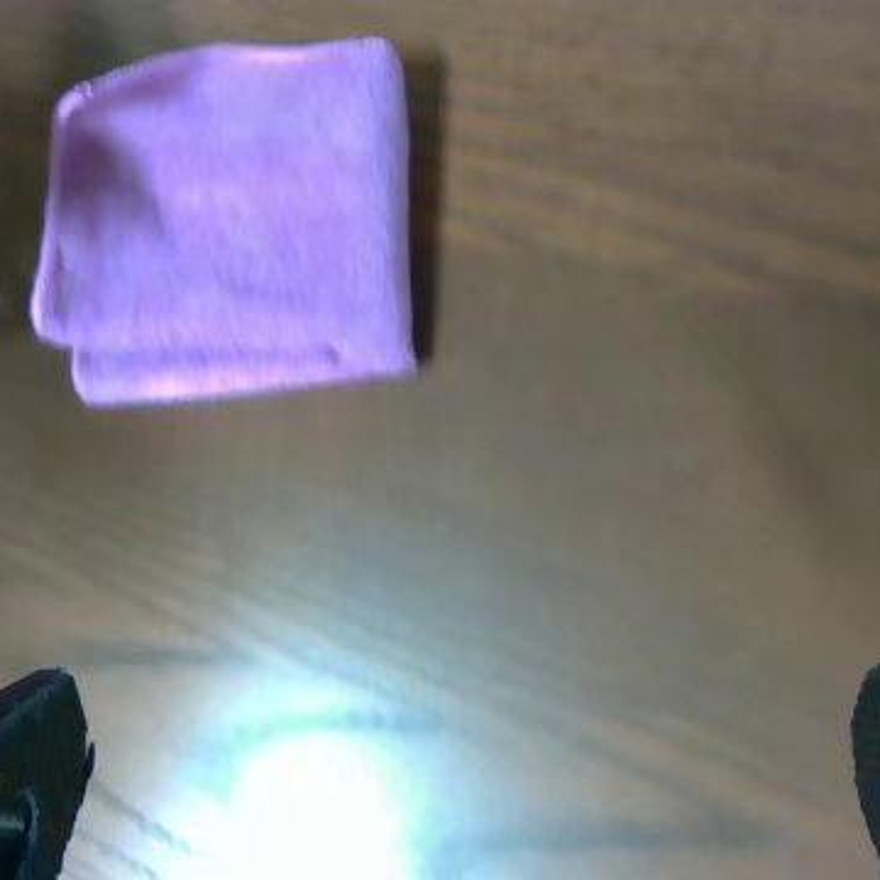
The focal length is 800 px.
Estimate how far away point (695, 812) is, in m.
0.261
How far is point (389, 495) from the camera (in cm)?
30.5
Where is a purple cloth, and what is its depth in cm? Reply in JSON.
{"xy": [223, 279], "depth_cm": 30.9}
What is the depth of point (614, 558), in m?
0.282
